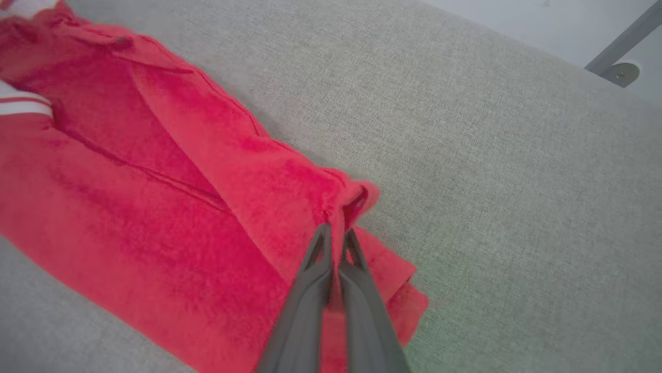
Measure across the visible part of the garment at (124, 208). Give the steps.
Actual size ≈ 15.4 cm
Opposite edges: (72, 287), (209, 80)
Size in the image = sqrt((209 - 72)^2 + (287 - 80)^2) = 248 px
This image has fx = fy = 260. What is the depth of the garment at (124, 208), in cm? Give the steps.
Depth = focal length * actual size / size in the image = 260 * 15.4 / 248 = 16.1 cm
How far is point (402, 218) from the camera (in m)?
0.166
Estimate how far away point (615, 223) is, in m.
0.170
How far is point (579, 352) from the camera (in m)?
0.143
